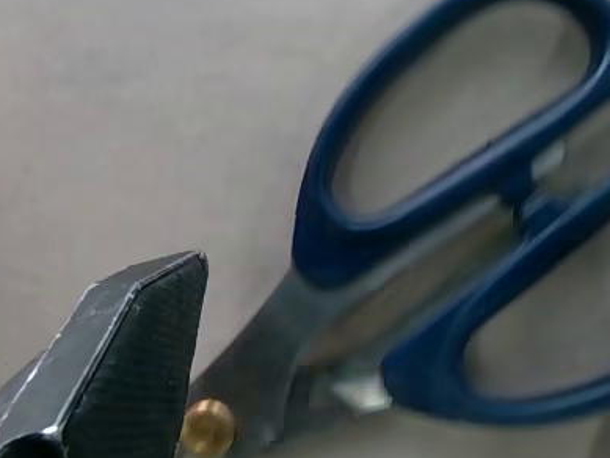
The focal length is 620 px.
Q: Depth estimate for the spot at pixel column 540, row 369, please.
A: 0.109 m
Q: In the actual world, the scissors seen at column 486, row 242 is how far from the spot at pixel column 402, row 425?
A: 0.037 m
Q: Compute the depth of the scissors seen at column 486, row 242 in camera coordinates.
A: 0.112 m
Q: How far back from the lens is the spot at pixel column 177, row 124?
A: 0.121 m
